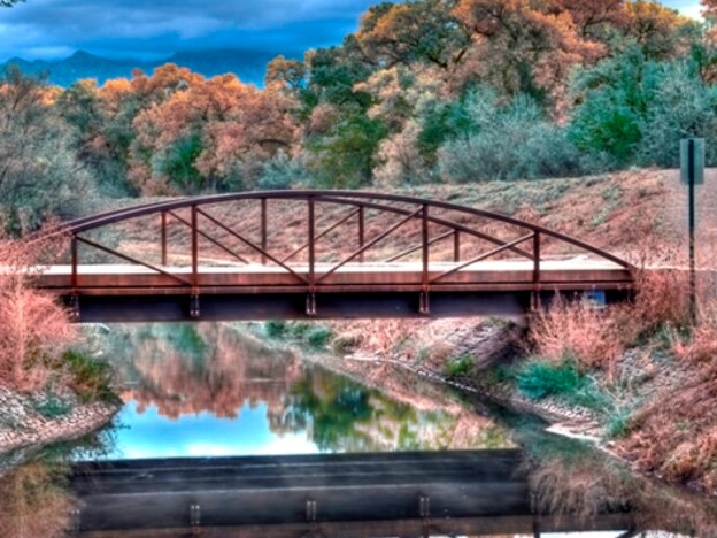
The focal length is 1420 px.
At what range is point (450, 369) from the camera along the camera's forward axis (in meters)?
25.2

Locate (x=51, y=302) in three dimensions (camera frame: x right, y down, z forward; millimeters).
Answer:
(-4317, 475, 19988)

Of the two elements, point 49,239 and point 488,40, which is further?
point 488,40

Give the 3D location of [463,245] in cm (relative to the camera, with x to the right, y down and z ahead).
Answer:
(275, -62, 3709)

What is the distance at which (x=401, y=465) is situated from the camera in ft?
59.2

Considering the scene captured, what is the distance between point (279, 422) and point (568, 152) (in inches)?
989

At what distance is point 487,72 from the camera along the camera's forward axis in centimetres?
5262

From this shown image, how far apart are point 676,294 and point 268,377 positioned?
8579 millimetres

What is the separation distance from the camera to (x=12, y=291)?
777 inches

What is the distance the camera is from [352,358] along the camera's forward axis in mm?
29291

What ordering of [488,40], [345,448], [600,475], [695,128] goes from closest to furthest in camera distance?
[600,475] < [345,448] < [695,128] < [488,40]

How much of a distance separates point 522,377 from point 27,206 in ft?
62.9

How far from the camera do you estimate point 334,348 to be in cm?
3069

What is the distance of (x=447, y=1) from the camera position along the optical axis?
5990 cm

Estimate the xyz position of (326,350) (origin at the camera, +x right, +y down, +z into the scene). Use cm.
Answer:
(-69, 176, 3089)

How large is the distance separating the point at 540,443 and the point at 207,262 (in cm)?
1790

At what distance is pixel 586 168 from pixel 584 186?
5.10 m

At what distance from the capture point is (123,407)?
2280cm

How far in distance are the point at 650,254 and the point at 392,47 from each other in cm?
4093

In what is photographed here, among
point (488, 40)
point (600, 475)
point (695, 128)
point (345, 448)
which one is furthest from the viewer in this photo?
point (488, 40)

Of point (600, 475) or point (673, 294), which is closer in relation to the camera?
point (600, 475)

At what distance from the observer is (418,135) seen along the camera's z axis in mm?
54267

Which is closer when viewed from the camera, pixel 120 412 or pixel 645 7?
pixel 120 412
